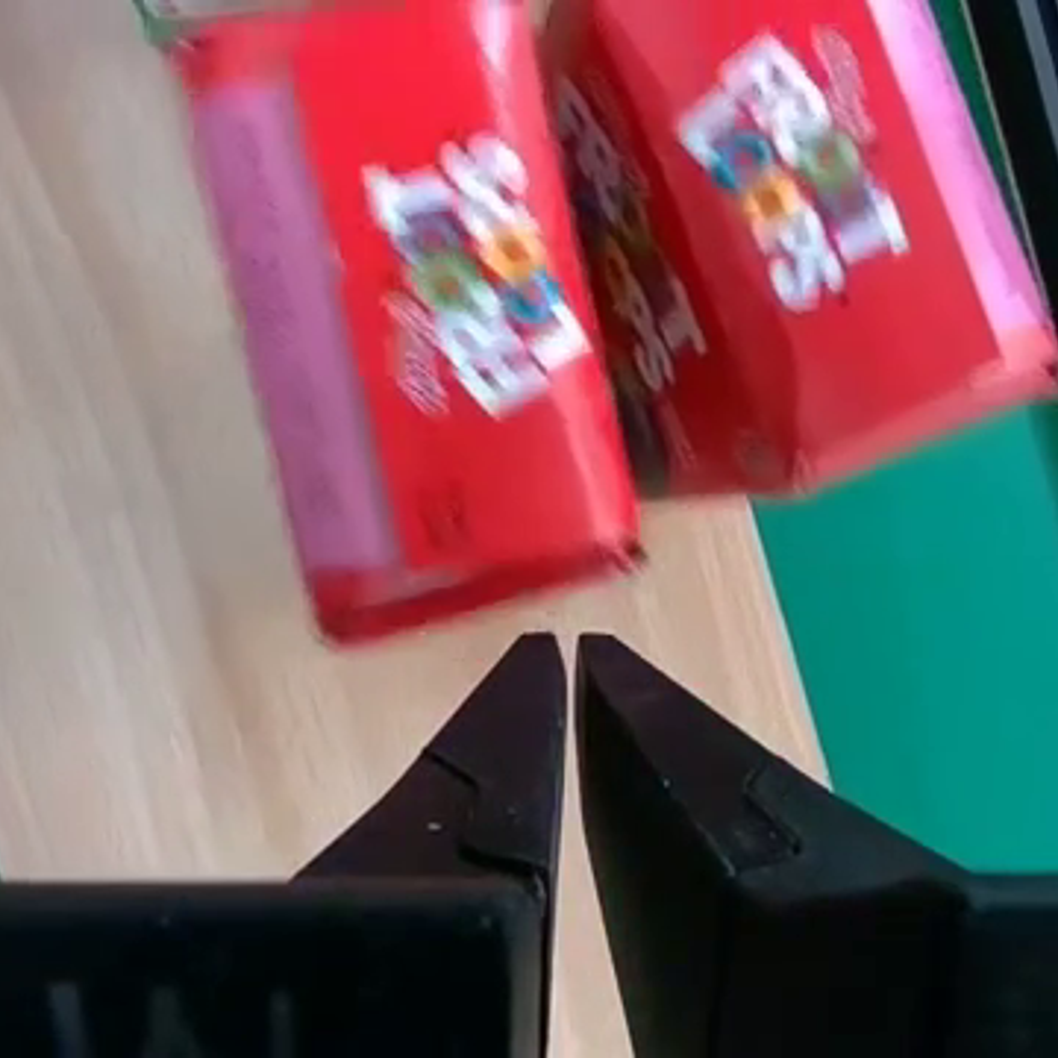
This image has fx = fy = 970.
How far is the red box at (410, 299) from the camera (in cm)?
10.9
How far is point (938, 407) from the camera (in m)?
0.114
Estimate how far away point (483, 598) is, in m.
0.109
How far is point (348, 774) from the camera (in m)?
0.227
